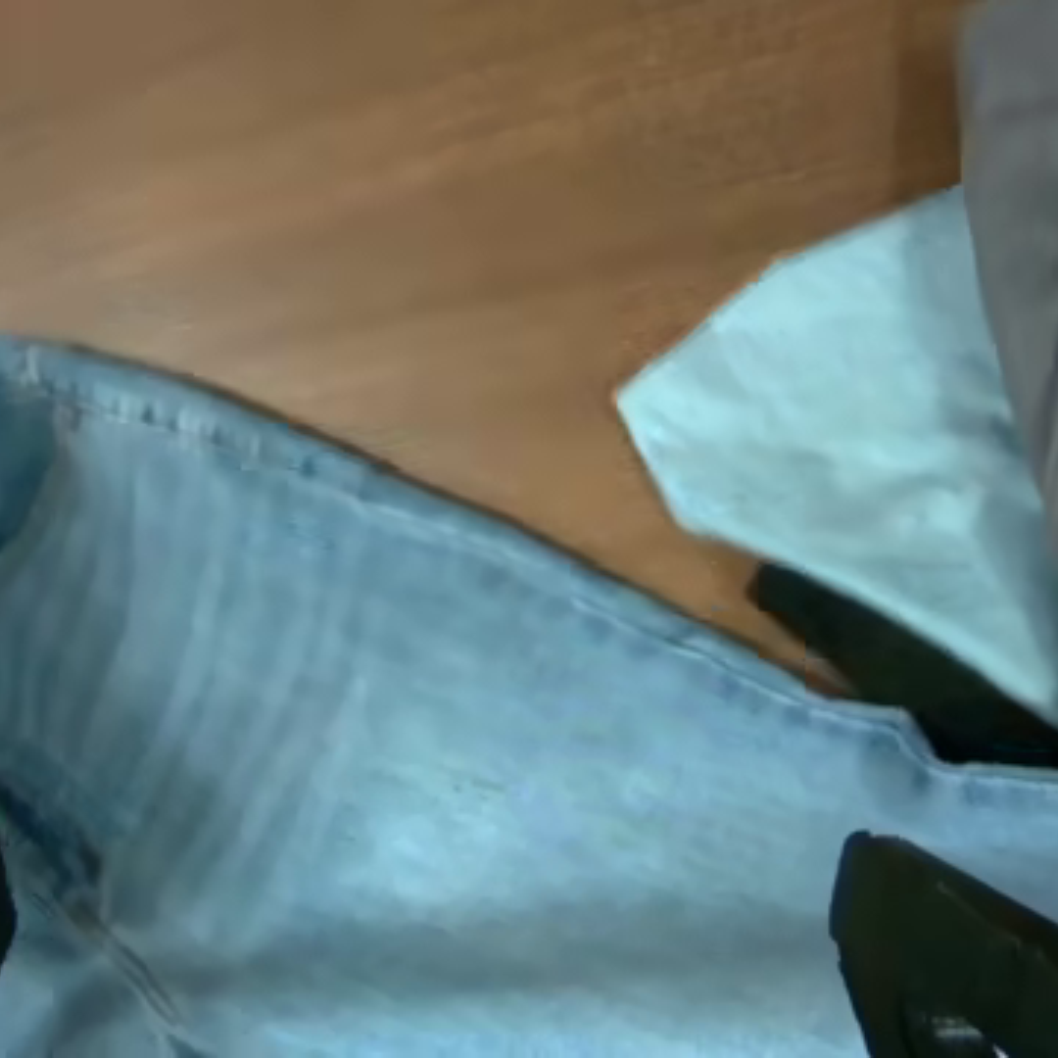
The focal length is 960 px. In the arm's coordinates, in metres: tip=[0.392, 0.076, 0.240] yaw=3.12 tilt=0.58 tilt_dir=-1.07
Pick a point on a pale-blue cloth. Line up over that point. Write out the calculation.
Pale-blue cloth: pixel (818, 421)
Going straight down, the gripper lands at: (646, 675)
Error right in the picture ≈ 0.057 m
Error up in the picture ≈ 0.086 m
Picture right, in the arm's axes = (cos(yaw), sin(yaw)) = (cos(3.12), sin(3.12)) = (-1.000, 0.022)
Picture up, in the arm's axes = (-sin(yaw), cos(yaw)) = (-0.022, -1.000)
Move = error right * picture right + error up * picture up = 0.057 * (-1.000, 0.022) + 0.086 * (-0.022, -1.000) = (-0.059, -0.085) m
Target = tip + move = (0.392, 0.076) + (-0.059, -0.085) = (0.333, -0.009) m
Distance to move = sqrt((-0.059)^2 + (-0.085)^2) = 0.103 m
Already lined up (within 0.02 m)? 0.103 >= 0.02, so no
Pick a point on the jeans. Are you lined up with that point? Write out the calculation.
Jeans: pixel (412, 806)
Going straight down, the gripper lands at: (646, 675)
Error right in the picture ≈ -0.087 m
Error up in the picture ≈ -0.052 m
Picture right, in the arm's axes = (cos(yaw), sin(yaw)) = (cos(3.12), sin(3.12)) = (-1.000, 0.022)
Picture up, in the arm's axes = (-sin(yaw), cos(yaw)) = (-0.022, -1.000)
Move = error right * picture right + error up * picture up = -0.087 * (-1.000, 0.022) + (-0.052) * (-0.022, -1.000) = (0.088, 0.050) m
Target = tip + move = (0.392, 0.076) + (0.088, 0.050) = (0.480, 0.126) m
Distance to move = sqrt(0.088^2 + 0.050^2) = 0.101 m
Lined up (within 0.02 m)? 0.101 >= 0.02, so no
